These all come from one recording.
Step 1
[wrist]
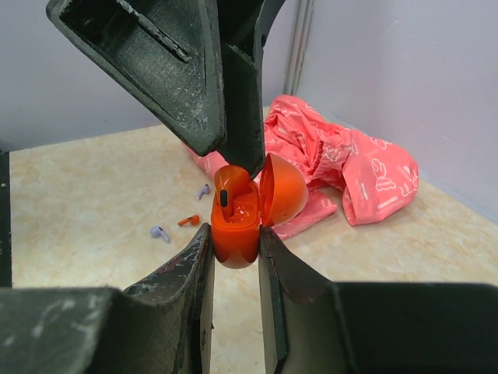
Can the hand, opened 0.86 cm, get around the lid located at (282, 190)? nope
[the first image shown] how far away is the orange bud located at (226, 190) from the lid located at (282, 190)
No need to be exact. around 2 cm
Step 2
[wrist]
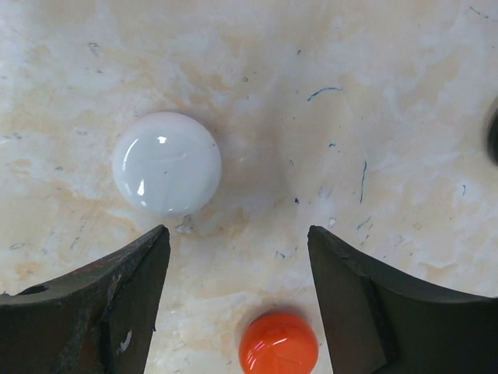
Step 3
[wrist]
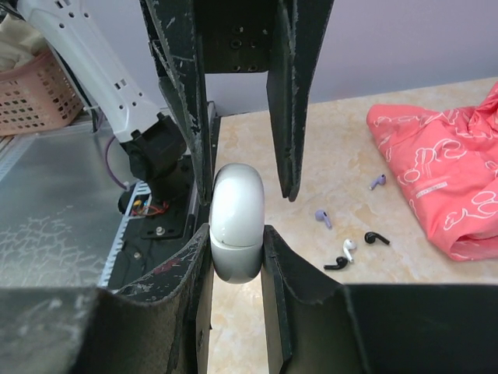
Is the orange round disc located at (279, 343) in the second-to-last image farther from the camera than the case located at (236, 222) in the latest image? yep
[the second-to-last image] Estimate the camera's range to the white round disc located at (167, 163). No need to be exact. around 14 cm
